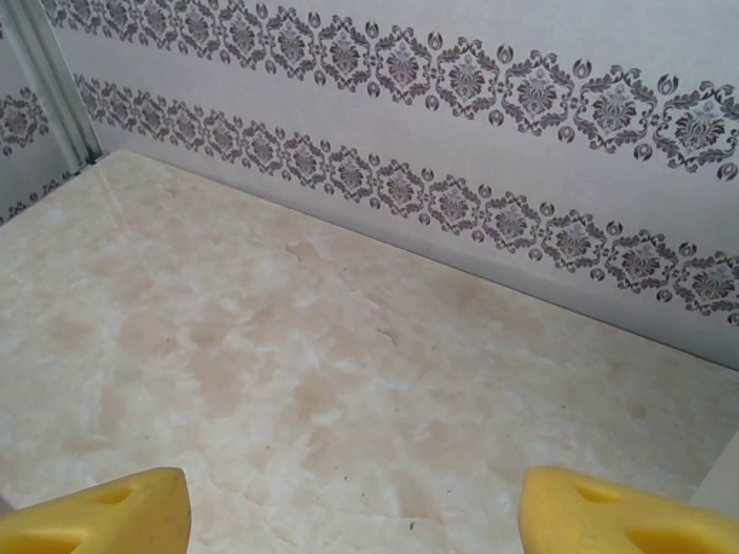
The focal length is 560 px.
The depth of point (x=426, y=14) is 0.456 m.
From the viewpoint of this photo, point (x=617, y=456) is 0.450 m away.
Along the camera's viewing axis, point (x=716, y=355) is 0.524 m out.
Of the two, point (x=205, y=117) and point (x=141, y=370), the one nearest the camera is point (x=141, y=370).
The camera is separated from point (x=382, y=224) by 0.634 m.
